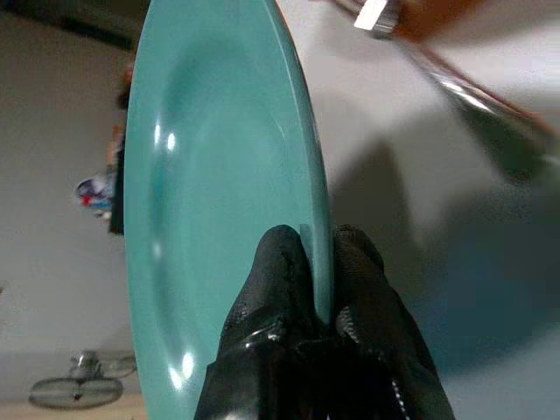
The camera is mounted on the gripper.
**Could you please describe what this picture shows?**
Black gripper fingers are pinching the rim of a teal plate beside a pale surface, with a blurry room in the background.

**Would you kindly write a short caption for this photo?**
A gripper holds a teal plate by its edge.

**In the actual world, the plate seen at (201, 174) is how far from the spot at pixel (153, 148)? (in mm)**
Taking depth into account, the plate seen at (201, 174) and the spot at pixel (153, 148) are 45 mm apart.

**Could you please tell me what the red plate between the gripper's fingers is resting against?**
The plate between the gripper's fingers is actually teal, not red.

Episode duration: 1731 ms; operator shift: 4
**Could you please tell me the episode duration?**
The episode duration is 1731 ms.

